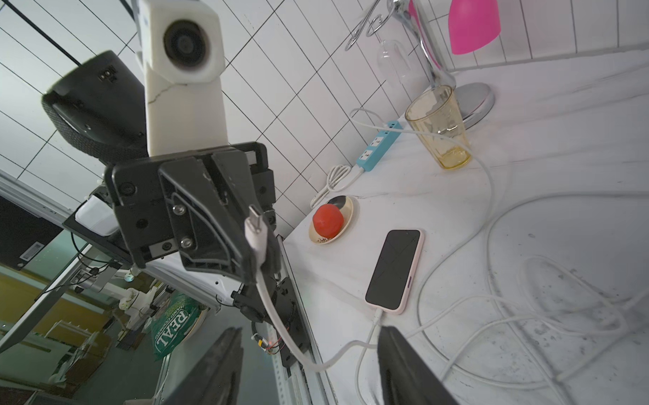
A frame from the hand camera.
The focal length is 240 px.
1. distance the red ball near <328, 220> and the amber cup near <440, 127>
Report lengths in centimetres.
approximately 30.3 cm
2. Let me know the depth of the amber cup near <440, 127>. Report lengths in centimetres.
approximately 44.2 cm
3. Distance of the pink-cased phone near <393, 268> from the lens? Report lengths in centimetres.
approximately 44.1 cm
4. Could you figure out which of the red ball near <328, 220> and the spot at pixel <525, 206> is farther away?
the red ball near <328, 220>
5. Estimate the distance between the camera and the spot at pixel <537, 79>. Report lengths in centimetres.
approximately 51.1 cm
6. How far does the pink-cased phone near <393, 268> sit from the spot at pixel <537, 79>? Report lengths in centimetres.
approximately 46.5 cm
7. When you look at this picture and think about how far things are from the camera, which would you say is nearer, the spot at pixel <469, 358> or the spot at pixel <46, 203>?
the spot at pixel <469, 358>
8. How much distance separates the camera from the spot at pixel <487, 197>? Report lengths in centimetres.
approximately 42.1 cm
